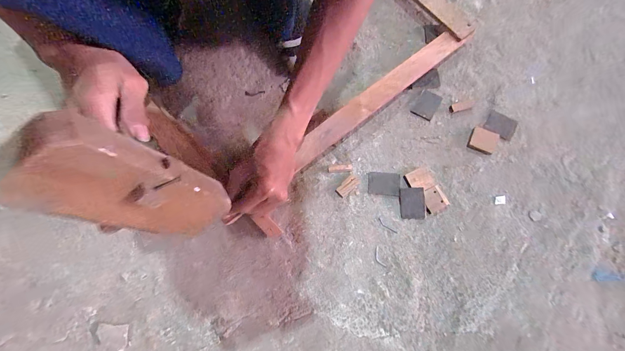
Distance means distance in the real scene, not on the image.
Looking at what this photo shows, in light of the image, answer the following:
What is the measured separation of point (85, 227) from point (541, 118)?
74.1 cm

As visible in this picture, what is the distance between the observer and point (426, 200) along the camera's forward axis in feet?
1.373

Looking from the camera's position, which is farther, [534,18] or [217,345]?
[534,18]

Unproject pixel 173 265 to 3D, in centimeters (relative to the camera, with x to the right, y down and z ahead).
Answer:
(-20.7, 13.5, 41.1)

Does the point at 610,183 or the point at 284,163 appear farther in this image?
the point at 610,183

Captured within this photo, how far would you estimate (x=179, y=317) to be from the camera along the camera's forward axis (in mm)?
396

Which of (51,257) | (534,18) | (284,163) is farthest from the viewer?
(534,18)

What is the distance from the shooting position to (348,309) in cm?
39.3

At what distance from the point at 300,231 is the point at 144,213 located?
221mm

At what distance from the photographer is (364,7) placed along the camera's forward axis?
1.038ft

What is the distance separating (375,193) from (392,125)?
4.72 inches

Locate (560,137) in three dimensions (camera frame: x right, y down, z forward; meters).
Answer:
(0.397, -0.060, 0.440)

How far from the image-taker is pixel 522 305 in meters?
0.387

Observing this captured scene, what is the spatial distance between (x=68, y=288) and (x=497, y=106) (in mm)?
726

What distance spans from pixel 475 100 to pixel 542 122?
0.367 ft

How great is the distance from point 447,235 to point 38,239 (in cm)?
61.2

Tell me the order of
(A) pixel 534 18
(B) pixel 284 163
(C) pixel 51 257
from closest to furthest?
1. (B) pixel 284 163
2. (C) pixel 51 257
3. (A) pixel 534 18

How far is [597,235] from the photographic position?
1.370ft

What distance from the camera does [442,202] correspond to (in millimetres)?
421

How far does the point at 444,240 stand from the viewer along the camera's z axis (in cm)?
41.3

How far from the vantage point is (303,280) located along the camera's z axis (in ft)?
1.317

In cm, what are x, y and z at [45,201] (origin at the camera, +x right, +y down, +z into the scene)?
(-19.0, 1.9, 19.6)

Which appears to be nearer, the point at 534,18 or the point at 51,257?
the point at 51,257
